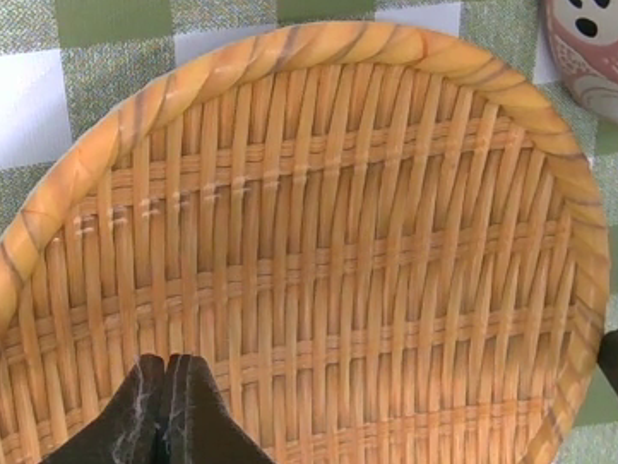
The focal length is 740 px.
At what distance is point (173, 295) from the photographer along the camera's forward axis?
0.17 meters

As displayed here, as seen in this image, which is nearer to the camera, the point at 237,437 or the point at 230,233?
the point at 237,437

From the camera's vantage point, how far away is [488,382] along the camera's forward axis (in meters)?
0.22

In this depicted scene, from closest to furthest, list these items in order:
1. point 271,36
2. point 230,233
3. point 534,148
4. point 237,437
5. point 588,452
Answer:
1. point 237,437
2. point 271,36
3. point 230,233
4. point 534,148
5. point 588,452

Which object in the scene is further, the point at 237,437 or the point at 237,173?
the point at 237,173

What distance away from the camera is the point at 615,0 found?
0.18m

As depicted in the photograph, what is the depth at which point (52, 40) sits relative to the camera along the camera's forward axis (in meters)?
0.15

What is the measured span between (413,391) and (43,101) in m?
0.13

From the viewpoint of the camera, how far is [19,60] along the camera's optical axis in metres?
0.15

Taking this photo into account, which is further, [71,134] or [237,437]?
[71,134]

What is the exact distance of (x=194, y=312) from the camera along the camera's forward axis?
0.575 ft

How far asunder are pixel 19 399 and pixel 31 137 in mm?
58

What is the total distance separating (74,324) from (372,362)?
83 millimetres

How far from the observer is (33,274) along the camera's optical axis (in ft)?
0.48

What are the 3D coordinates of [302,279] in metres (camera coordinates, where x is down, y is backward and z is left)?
(0.012, -0.185, 0.002)

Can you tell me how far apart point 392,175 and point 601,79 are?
5.8 cm

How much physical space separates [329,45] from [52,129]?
6.2cm

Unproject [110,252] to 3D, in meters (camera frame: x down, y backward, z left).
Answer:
(0.004, -0.156, 0.043)

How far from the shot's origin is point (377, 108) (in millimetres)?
173

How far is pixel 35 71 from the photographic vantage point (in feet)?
0.50

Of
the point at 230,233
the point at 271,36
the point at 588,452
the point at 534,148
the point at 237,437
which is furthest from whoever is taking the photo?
the point at 588,452

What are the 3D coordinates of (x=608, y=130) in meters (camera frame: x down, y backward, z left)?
(-0.029, -0.230, -0.086)

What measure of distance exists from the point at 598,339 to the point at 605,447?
67 mm
